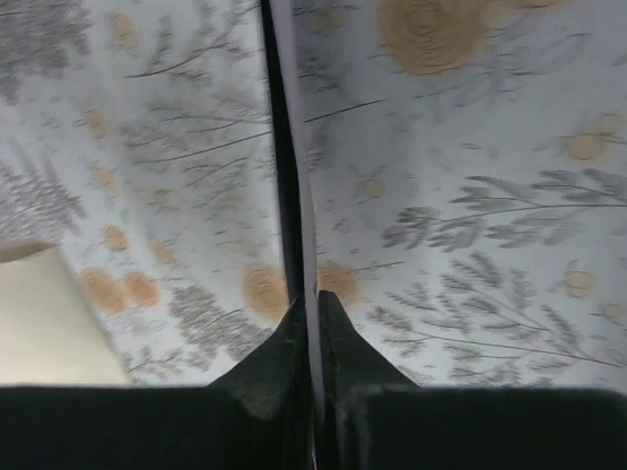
what is distance of pixel (217,95) to the camera
(in cm)
24.2
How far back from the lens is pixel (606,276) (cm)?
20.5
What distance is pixel (624,61) from the camera at (cm)?
16.9
Tell me the distance between the camera and pixel (182,129). (in cm)
26.0
What's the camera depth reading for pixel (573,84) (cm)?
17.8
how far away is pixel (590,182) from the camera in this shot
(in cm)
19.1
Pixel (606,276) and pixel (624,61): distance (cm)?
8.8
Distance of pixel (590,182) relative to pixel (573,84) (cm)?
4.0
